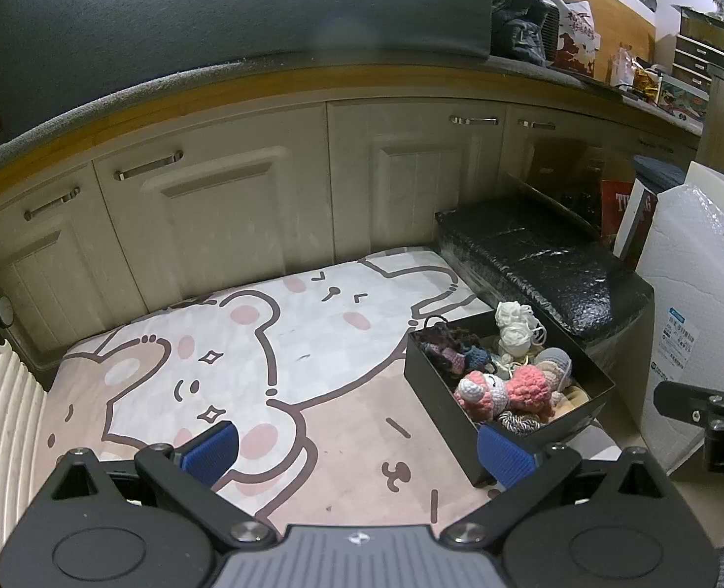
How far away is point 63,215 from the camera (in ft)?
1.34

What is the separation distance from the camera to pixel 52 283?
1.481 feet

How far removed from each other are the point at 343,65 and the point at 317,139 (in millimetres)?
127

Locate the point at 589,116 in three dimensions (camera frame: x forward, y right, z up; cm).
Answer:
(67.5, 53.3, 43.9)

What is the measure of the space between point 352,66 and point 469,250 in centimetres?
34.4

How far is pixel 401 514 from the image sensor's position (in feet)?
1.00

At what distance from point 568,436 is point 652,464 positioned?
14.17 inches

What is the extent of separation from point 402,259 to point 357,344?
0.23 metres

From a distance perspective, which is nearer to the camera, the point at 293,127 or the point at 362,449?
the point at 362,449

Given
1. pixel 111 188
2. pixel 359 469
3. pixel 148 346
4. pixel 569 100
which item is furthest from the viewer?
pixel 569 100

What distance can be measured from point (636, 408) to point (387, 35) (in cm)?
75.7

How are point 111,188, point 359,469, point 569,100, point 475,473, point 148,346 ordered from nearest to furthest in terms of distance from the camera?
1. point 475,473
2. point 359,469
3. point 111,188
4. point 148,346
5. point 569,100

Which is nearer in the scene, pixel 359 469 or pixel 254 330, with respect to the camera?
pixel 359 469

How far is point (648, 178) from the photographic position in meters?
0.47

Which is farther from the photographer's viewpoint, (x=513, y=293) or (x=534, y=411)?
(x=513, y=293)

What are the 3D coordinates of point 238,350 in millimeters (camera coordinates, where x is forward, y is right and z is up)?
(499, -177, -78)

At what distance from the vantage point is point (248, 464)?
0.35 m

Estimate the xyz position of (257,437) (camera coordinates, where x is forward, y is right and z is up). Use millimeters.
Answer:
(383, -120, -161)

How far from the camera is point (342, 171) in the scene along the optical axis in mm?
577

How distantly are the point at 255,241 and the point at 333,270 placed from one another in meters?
0.15

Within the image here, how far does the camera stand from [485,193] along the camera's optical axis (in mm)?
712

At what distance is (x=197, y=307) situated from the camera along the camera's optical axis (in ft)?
1.87

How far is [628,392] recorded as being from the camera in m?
0.56
